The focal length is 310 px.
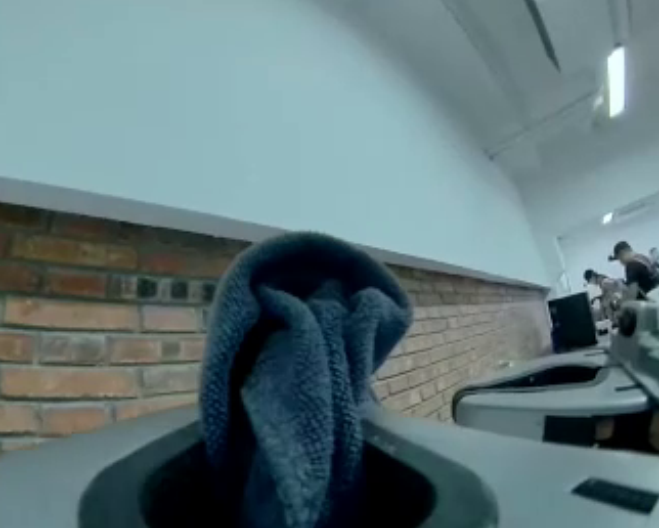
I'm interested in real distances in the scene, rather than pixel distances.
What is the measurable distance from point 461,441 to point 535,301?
373.1 centimetres

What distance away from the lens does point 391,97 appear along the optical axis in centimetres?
137.7

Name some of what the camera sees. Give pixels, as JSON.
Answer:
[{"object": "dark blue cloth", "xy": [297, 367]}]

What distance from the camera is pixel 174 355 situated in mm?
531

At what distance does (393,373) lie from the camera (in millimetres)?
995

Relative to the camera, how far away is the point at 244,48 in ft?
2.348

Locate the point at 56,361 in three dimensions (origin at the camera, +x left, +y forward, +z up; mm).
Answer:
(438, 375, -169)

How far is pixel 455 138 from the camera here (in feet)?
6.646

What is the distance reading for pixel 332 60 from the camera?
3.514 ft

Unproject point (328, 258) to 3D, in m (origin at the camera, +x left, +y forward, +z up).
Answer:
(0.000, 0.100, 0.002)

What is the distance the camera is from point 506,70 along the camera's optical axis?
2.287 meters

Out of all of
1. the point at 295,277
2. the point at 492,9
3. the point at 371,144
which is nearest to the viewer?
the point at 295,277

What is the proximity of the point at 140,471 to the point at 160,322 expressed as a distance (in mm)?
551

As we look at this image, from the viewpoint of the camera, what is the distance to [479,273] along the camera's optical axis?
60.58 inches

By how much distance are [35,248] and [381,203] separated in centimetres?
88.6

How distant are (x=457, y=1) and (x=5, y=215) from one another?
258.4 centimetres

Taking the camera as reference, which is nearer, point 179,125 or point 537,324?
point 179,125

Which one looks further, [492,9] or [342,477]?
[492,9]
